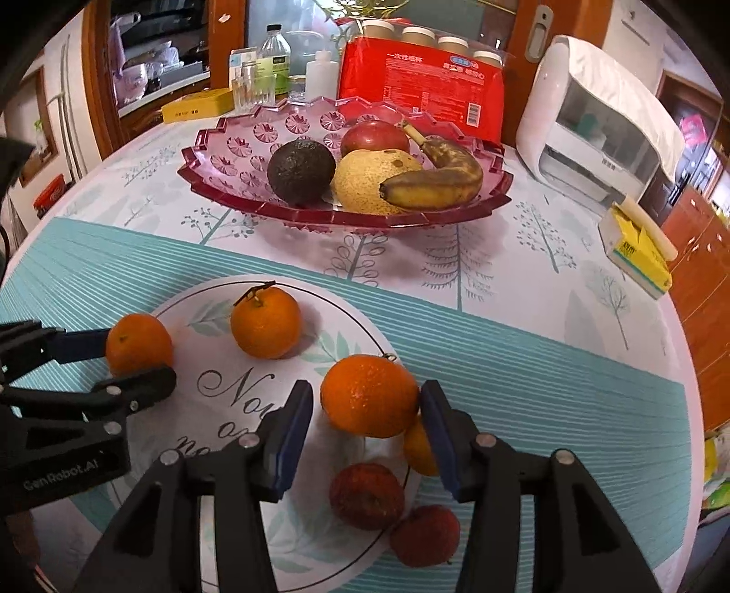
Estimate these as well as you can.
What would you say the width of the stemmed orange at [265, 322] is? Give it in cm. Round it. 4 cm, roughly.
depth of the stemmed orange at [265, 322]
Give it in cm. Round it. 13 cm from the camera.
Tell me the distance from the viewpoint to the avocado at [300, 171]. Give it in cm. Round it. 19 cm, roughly.
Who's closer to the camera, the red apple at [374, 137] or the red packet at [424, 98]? The red apple is nearer the lens.
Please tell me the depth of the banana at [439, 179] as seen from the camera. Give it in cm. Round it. That's 15 cm.
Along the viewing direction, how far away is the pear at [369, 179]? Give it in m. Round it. It's about 0.17 m away.
